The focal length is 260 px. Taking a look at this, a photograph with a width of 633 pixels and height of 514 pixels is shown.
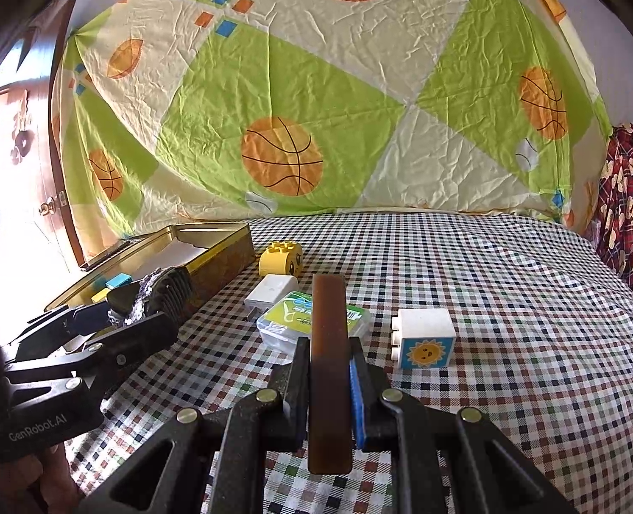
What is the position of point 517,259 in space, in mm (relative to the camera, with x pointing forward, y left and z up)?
(277, -273, 3)

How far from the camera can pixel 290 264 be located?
282mm

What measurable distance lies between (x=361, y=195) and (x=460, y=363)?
14.50 inches

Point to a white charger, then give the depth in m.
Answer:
(272,293), 0.238 m

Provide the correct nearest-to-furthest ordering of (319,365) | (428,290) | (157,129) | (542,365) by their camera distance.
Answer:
(319,365), (542,365), (428,290), (157,129)

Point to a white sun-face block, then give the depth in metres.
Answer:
(425, 337), 0.150 metres

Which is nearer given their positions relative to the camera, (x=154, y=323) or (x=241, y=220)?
(x=154, y=323)

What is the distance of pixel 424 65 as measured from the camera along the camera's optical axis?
34.0 centimetres

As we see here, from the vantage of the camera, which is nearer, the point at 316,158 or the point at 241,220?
the point at 316,158

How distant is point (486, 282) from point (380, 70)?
1.253 feet

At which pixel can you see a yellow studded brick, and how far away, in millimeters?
(280, 257), 273 millimeters

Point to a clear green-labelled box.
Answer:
(305, 320)

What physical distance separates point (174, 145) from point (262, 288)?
1.458ft

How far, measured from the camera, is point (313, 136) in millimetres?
433

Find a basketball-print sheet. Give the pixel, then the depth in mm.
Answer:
(323, 113), 412 mm

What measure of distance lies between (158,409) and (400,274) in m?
0.270

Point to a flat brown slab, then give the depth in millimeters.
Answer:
[329, 367], 95 millimeters

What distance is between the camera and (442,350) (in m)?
0.151

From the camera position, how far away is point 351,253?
0.347 m

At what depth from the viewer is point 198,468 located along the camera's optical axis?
0.158 ft

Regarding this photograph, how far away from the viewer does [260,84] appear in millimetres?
399

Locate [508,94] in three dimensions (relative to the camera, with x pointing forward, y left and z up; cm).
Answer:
(31.9, -35.5, 32.2)

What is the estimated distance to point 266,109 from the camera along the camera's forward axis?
0.420m
